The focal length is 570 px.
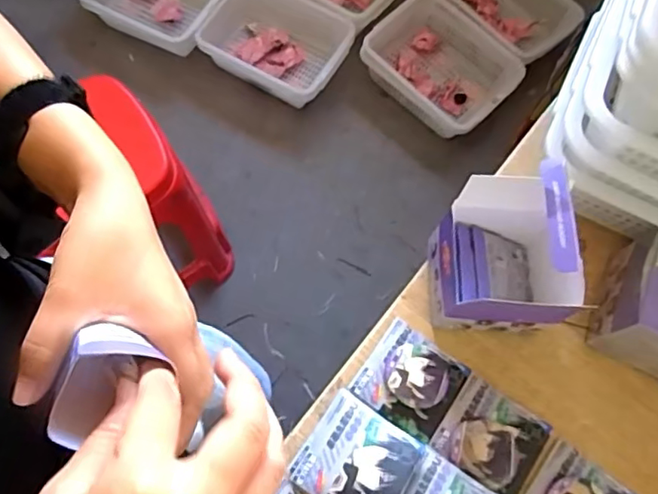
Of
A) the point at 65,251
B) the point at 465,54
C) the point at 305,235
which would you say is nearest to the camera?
the point at 65,251

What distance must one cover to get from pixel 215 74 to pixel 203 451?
138.9 cm

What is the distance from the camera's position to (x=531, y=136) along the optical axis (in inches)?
25.68

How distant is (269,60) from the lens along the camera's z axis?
1458 mm

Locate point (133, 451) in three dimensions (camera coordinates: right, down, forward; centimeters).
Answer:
(-7.0, 7.2, 20.3)

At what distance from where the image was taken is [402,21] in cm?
150.8

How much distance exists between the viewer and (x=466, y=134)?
141.4 centimetres

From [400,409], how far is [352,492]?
8.5 cm

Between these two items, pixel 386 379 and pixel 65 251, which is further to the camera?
pixel 386 379

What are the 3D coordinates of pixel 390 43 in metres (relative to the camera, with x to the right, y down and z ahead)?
(0.159, -0.546, 1.501)

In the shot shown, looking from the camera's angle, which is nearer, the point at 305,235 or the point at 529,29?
the point at 305,235

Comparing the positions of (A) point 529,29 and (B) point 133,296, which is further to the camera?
(A) point 529,29

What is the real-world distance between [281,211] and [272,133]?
0.220m

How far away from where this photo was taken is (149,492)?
194 mm

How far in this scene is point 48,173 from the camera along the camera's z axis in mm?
285

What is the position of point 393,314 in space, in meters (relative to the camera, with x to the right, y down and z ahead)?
(0.061, 0.064, 0.569)

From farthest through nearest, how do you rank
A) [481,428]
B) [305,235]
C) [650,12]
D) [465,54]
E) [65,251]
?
[465,54]
[305,235]
[481,428]
[650,12]
[65,251]

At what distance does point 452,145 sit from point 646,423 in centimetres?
96.2

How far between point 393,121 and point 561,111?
37.86 inches

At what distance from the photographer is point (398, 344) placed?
55.2 centimetres

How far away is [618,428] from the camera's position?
55.9 centimetres

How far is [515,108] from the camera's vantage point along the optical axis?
1.383m

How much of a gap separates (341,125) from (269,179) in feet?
0.793
